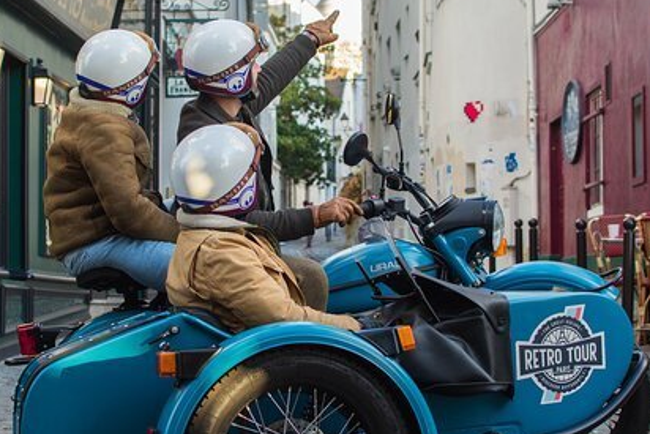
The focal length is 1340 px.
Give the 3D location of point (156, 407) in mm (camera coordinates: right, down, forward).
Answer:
(-527, 598, 4192)

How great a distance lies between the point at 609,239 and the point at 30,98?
18.1ft

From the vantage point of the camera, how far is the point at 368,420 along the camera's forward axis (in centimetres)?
394

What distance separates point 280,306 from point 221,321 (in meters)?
0.24

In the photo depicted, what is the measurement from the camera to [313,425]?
13.1 ft

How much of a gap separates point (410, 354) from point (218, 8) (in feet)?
59.2

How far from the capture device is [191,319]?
4.16 metres

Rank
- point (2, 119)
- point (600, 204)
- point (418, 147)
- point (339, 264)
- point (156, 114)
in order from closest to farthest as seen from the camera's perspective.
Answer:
point (339, 264) < point (2, 119) < point (600, 204) < point (156, 114) < point (418, 147)

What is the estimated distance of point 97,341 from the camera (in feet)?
13.9

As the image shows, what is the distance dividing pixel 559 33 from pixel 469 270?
1488 centimetres

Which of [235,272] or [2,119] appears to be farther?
[2,119]

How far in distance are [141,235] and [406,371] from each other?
105cm

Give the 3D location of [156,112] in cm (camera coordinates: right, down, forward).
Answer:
(-267, -166, 2124)

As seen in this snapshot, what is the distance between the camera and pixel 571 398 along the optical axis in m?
4.58

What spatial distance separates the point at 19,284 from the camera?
39.3ft

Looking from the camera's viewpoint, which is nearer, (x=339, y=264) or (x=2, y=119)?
(x=339, y=264)

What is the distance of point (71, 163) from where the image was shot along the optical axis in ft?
15.4

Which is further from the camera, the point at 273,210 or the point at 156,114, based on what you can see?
the point at 156,114

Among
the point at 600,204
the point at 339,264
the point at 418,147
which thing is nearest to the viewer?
the point at 339,264

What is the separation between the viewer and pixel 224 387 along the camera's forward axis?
384cm

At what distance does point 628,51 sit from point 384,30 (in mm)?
26520

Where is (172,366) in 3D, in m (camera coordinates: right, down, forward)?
(-0.44, 0.44, 3.88)

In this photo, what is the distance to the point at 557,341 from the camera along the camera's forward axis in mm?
4587
